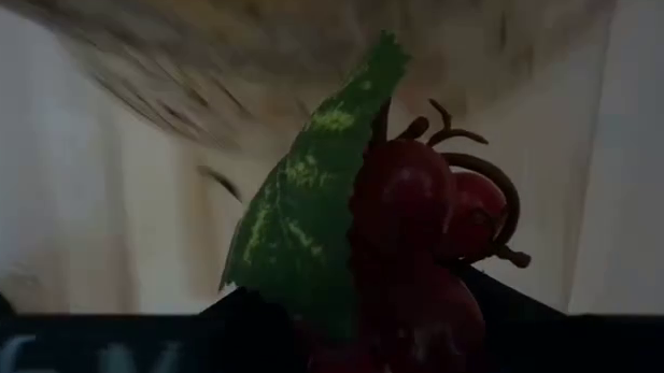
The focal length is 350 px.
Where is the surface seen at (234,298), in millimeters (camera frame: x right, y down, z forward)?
(-18, 21, 63)

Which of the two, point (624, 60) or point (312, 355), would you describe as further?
point (624, 60)

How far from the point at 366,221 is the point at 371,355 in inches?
1.06

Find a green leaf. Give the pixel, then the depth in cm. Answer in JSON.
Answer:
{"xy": [306, 213], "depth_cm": 6.8}

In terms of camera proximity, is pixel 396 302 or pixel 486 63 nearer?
pixel 396 302

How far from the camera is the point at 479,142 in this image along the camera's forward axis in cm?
16.3

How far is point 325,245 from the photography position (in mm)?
66

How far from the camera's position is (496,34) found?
151 millimetres

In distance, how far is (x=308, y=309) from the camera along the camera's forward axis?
0.066m

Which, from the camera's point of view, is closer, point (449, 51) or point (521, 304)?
point (521, 304)

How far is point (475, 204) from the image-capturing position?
0.089m

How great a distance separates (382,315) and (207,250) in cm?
17.2

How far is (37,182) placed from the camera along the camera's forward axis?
24.4 centimetres

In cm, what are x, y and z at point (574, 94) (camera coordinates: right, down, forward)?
(10.5, -4.0, 15.0)

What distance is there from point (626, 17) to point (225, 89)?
0.608ft

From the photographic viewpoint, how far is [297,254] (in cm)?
6.6

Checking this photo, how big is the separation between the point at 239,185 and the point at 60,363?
0.170 m

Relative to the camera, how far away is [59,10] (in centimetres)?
20.7
